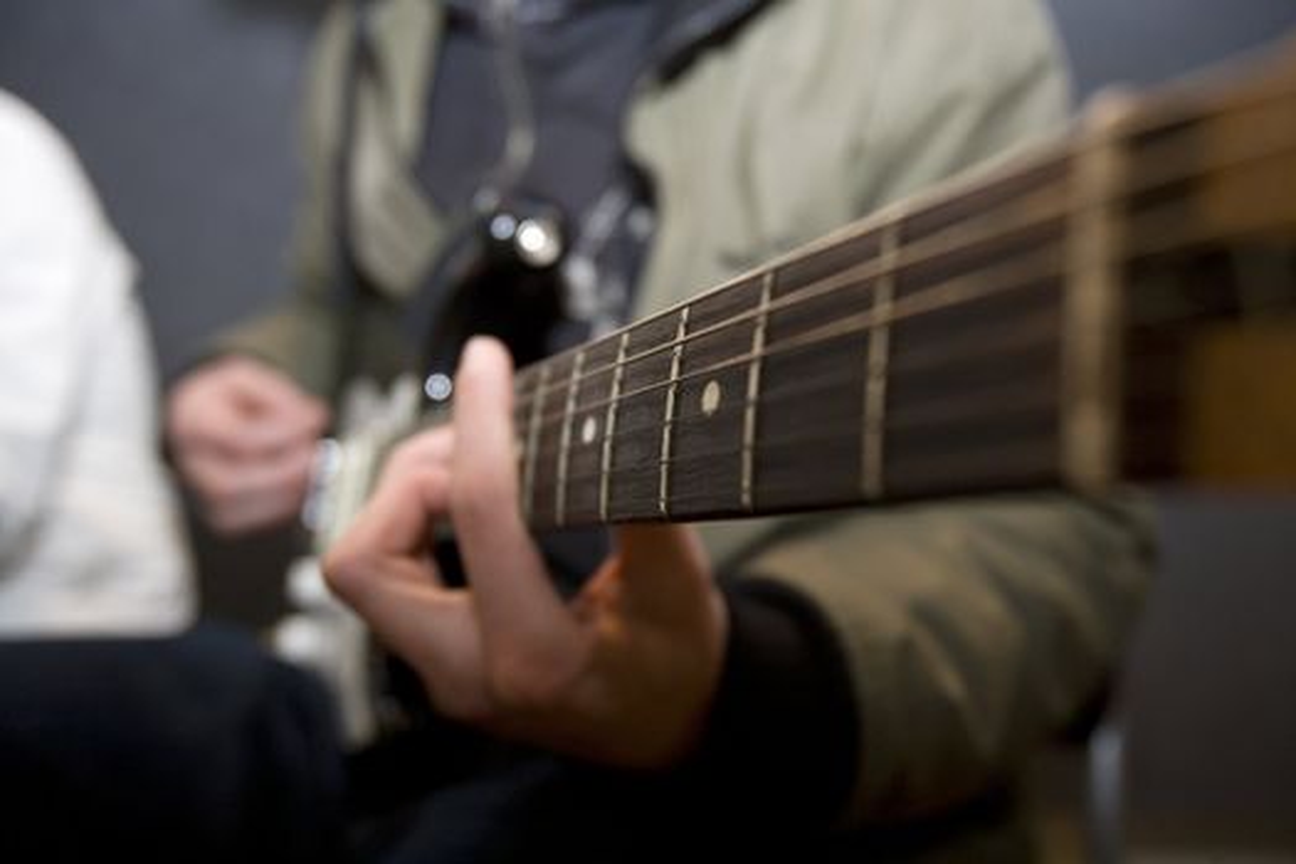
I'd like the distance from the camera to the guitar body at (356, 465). About 1.056 m.
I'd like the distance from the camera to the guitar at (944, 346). About 0.516 m.
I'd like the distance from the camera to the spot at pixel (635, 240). About 1.114 m.
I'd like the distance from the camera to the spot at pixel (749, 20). About 1.082 m.
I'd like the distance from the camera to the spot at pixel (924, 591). About 0.887 m.
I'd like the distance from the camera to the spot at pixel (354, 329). About 1.432 m.
